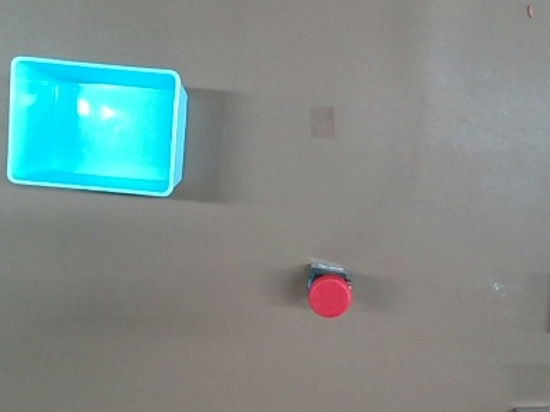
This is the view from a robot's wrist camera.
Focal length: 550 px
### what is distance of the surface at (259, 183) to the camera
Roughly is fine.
The depth is 55 cm.

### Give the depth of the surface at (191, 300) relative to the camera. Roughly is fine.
56 cm from the camera.

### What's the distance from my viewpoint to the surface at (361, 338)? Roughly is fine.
I'd estimate 56 cm.

